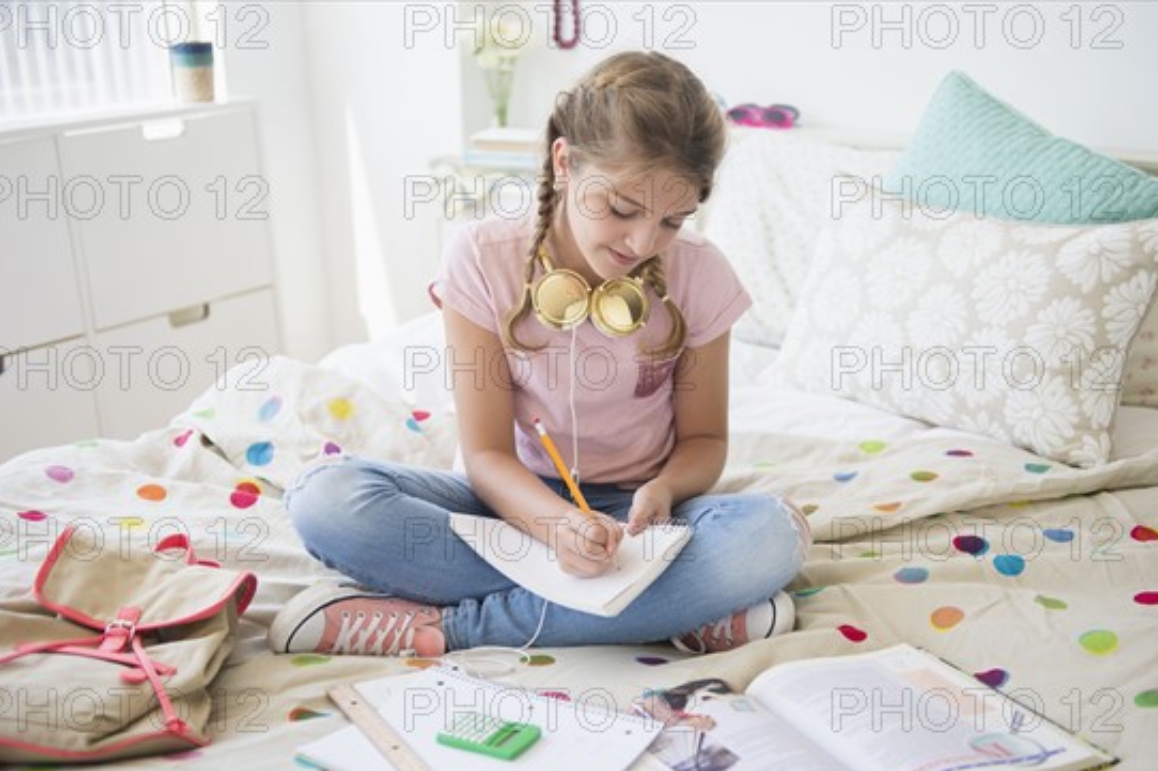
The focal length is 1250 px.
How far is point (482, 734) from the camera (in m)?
1.089
